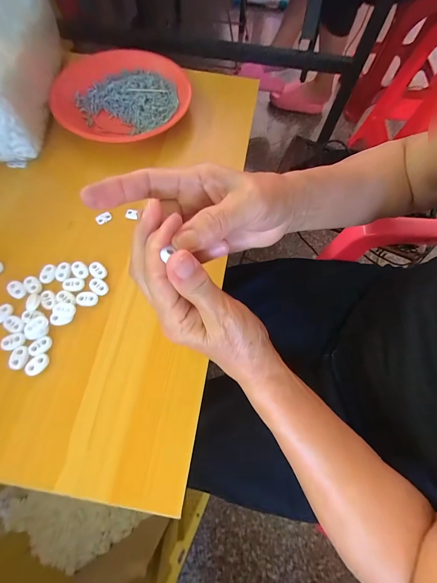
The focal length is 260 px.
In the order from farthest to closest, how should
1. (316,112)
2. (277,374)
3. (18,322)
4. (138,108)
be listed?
1. (316,112)
2. (138,108)
3. (18,322)
4. (277,374)

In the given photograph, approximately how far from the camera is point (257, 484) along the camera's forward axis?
342mm

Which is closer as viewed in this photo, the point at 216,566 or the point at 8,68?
the point at 8,68

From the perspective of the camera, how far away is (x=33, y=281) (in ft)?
0.95

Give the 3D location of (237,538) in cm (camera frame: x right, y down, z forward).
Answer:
(4.6, 60.0, 63.8)

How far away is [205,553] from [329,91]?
63.49 inches

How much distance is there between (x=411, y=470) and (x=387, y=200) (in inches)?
11.83

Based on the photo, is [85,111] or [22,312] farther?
[85,111]

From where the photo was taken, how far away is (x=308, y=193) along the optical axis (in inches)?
9.27

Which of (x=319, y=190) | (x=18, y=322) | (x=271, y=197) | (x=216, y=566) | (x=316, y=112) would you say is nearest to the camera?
(x=271, y=197)

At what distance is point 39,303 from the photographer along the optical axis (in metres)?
0.28

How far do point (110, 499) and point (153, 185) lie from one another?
25.9 cm

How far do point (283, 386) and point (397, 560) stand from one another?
13.8cm

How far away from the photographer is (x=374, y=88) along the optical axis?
3.381 feet

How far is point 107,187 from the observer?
177 mm

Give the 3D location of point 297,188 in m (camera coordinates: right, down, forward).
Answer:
(0.067, -0.087, 0.223)

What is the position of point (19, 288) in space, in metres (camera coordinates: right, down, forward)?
(-0.216, -0.004, 0.285)

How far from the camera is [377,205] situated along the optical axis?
304 mm

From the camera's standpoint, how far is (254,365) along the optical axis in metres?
0.21

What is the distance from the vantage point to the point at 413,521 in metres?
0.20

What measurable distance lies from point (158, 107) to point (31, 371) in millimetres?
387

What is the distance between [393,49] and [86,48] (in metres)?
1.00

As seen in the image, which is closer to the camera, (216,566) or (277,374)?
(277,374)
